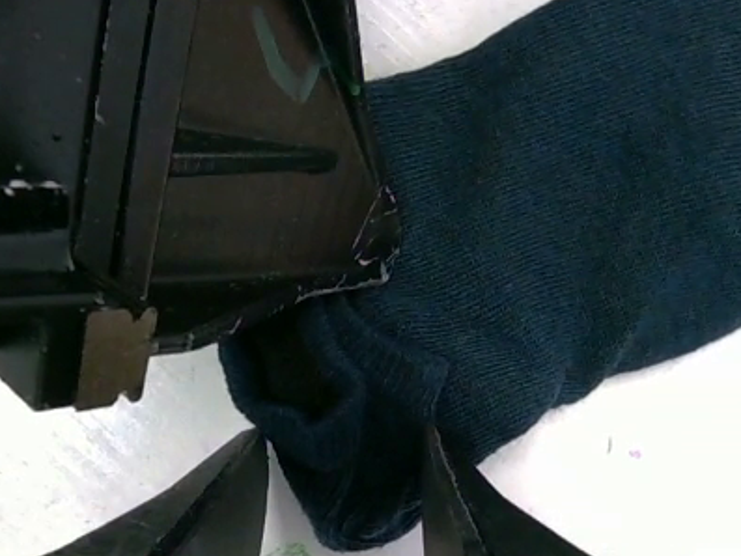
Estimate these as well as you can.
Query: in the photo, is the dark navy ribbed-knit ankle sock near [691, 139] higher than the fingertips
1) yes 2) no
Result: 1
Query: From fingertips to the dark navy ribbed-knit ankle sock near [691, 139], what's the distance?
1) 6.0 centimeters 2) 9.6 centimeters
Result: 2
